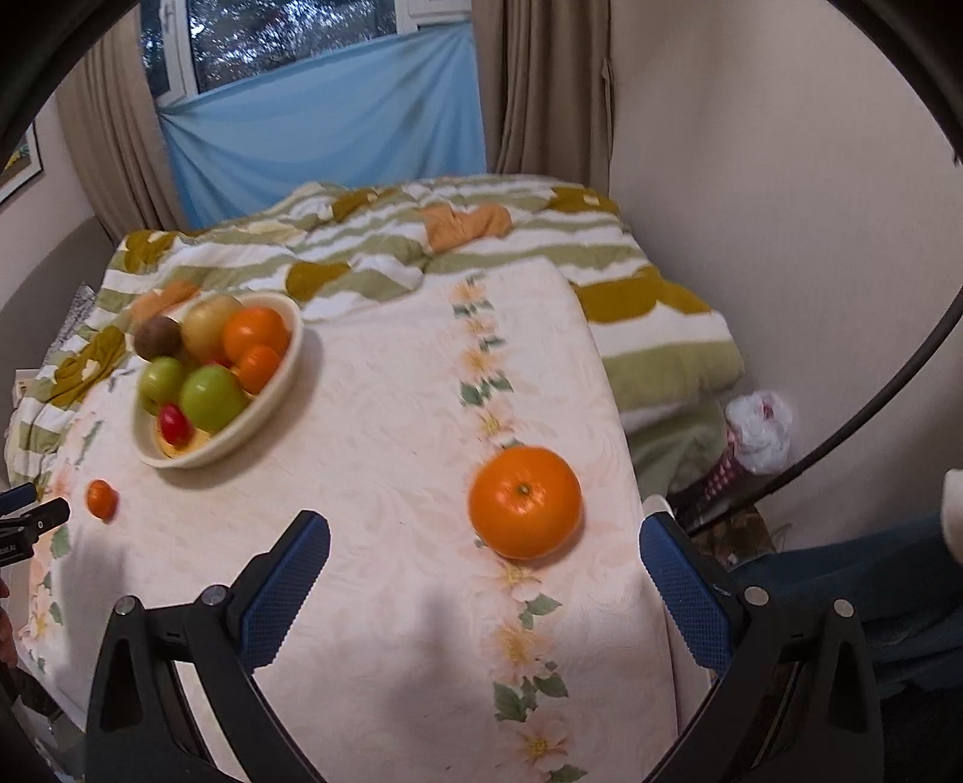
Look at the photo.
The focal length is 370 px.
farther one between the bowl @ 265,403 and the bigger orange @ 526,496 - the bowl
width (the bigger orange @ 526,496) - 5.6 centimeters
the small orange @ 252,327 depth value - 25.1 centimeters
